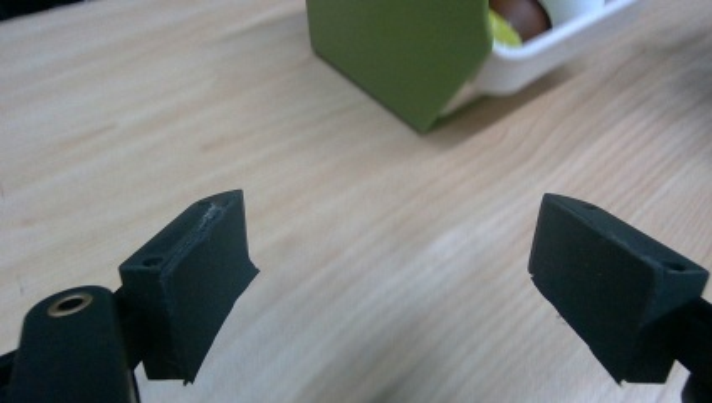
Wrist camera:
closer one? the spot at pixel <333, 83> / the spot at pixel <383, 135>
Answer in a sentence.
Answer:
The closer one is the spot at pixel <383, 135>.
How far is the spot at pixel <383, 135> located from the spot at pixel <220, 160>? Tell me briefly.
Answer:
Roughly 93 mm in a straight line.
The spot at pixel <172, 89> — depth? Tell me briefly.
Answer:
Maybe 244 mm.
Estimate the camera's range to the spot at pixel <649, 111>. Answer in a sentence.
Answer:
The depth is 223 mm.
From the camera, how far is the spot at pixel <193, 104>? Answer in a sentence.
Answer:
The depth is 233 mm.
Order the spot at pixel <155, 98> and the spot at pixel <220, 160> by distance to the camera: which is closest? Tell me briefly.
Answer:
The spot at pixel <220, 160>.
